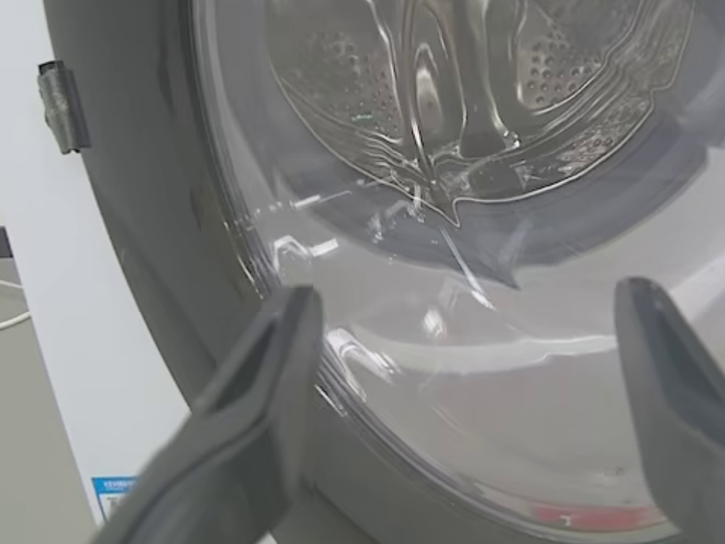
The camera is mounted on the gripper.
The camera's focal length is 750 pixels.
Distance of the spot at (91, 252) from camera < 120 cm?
Yes
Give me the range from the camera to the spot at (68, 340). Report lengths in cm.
53.4 cm
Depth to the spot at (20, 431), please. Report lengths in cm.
87.0 cm
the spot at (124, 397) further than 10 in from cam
Yes
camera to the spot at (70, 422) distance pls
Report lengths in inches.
22.7 in
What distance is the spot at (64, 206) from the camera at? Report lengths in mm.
479 mm
